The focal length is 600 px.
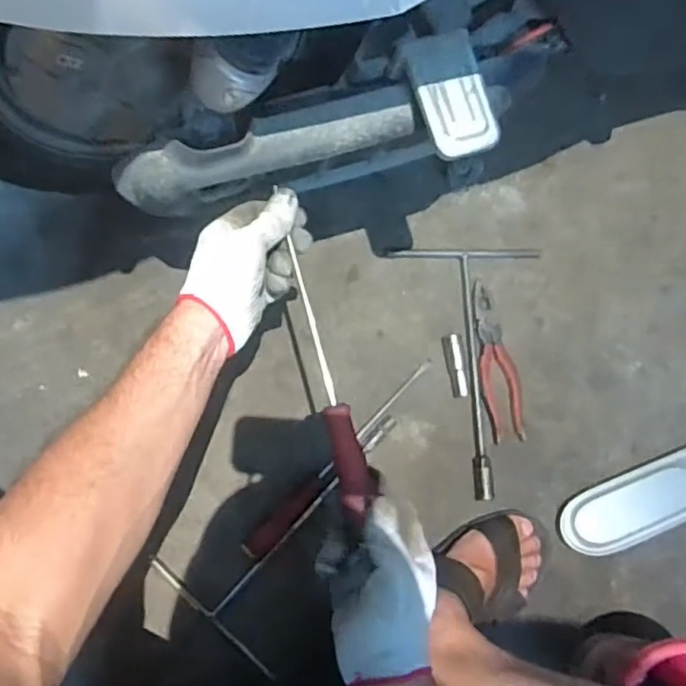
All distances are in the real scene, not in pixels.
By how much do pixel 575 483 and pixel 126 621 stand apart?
555 mm

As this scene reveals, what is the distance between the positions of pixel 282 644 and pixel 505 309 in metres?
0.475

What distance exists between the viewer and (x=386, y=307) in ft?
2.469

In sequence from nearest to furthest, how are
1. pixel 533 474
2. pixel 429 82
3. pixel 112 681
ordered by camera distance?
pixel 429 82 → pixel 112 681 → pixel 533 474

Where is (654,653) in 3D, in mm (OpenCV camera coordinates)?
(300, 302, 601)

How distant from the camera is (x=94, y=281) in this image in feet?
2.269

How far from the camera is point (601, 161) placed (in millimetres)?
846

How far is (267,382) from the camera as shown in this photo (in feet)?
2.308

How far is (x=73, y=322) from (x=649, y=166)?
772 mm

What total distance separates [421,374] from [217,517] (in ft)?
0.968

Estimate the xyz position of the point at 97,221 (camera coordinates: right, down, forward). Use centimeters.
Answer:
(-28.6, -14.0, 68.6)

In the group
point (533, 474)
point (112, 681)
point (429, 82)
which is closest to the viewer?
point (429, 82)

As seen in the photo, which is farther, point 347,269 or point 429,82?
point 347,269

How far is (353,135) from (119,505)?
0.309m

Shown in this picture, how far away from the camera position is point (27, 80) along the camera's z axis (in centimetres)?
46.3

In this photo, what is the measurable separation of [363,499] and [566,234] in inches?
20.22

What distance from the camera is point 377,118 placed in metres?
0.462

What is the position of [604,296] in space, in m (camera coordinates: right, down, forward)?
(0.333, -0.058, 0.814)

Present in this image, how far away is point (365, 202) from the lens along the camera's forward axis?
0.768 metres

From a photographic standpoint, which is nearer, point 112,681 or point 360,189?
point 112,681

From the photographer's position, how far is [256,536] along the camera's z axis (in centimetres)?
66.4

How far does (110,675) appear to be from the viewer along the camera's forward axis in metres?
0.613

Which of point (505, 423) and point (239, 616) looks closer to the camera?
point (239, 616)
